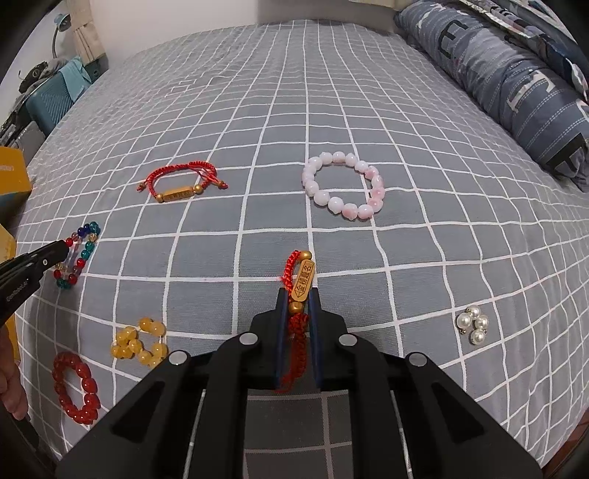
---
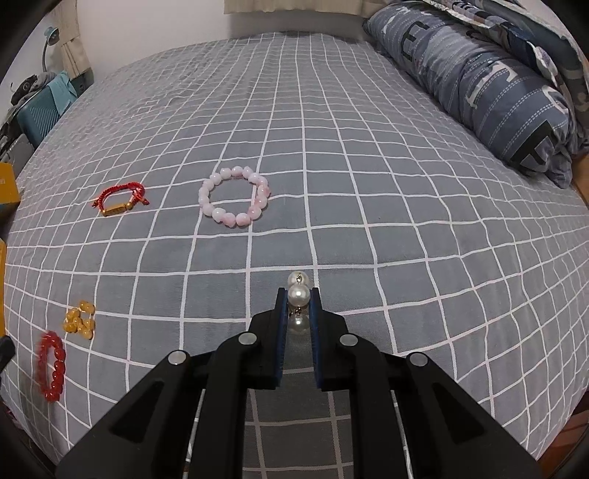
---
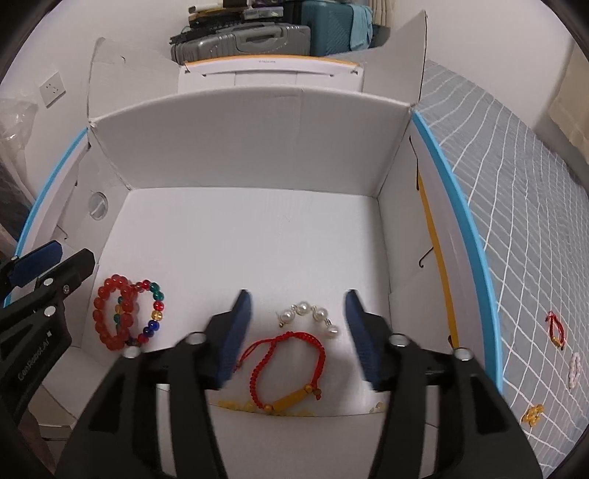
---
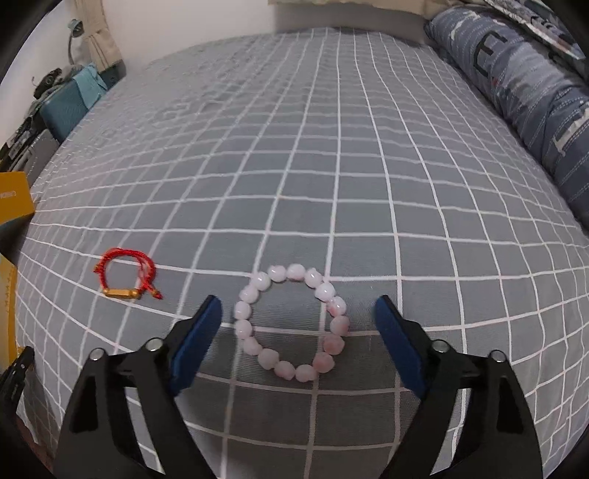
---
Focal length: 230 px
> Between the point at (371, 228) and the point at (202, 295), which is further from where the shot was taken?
That's the point at (371, 228).
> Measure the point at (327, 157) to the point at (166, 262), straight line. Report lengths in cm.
About 18.7 cm apart.
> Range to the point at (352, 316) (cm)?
13.3 cm.
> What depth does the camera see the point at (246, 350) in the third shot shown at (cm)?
It's 16.6 cm away.
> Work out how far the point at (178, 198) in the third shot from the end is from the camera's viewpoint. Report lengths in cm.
Somewhere near 20.8 cm.
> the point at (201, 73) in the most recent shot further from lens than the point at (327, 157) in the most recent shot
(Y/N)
Y.
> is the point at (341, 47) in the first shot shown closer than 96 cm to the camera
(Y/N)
Y.
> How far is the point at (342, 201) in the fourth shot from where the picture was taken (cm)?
19.1 cm, roughly.
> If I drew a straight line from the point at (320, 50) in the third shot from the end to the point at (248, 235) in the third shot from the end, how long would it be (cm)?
About 78.6 cm.
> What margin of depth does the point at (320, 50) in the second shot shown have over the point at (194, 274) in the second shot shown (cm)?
The point at (320, 50) in the second shot shown is farther by 42.7 cm.
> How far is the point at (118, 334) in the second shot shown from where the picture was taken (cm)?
Close to 12.6 cm.
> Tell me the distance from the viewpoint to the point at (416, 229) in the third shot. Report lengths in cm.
Depth: 15.3 cm.
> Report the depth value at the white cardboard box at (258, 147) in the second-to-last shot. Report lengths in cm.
The white cardboard box at (258, 147) in the second-to-last shot sits about 20.1 cm away.
